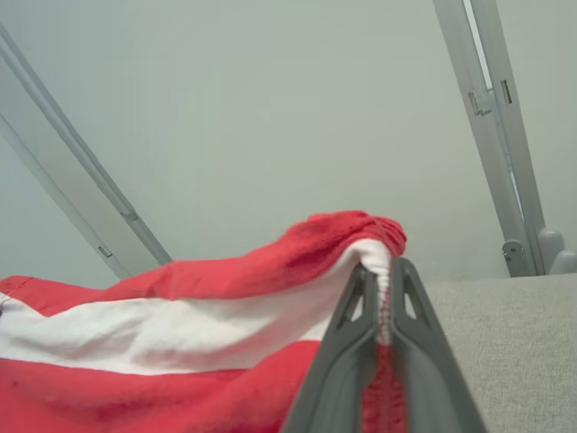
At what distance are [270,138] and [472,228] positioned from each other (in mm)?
403

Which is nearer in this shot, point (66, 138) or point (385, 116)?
point (385, 116)

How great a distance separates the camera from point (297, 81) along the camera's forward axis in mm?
655

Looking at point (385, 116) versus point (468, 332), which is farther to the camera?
point (385, 116)

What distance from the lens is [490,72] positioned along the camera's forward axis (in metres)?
0.48

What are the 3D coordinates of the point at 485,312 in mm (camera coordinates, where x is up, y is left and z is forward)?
(-89, -181, 325)

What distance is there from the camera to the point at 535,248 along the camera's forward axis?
1.872 feet

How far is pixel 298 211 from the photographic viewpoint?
0.81 meters

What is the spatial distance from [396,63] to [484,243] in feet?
1.07

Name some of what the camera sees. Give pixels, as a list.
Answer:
- garment [142, 398]

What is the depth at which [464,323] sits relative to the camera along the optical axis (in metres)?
0.33

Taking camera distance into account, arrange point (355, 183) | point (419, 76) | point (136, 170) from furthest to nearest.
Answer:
point (136, 170), point (355, 183), point (419, 76)

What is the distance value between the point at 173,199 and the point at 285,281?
3.047 feet

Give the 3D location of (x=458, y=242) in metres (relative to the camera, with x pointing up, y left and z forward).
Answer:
(-0.044, -0.296, 0.631)

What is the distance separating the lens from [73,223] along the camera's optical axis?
3.556ft

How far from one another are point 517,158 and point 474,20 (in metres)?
0.20

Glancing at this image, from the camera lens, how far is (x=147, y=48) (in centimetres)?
80.5

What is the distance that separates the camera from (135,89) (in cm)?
88.4
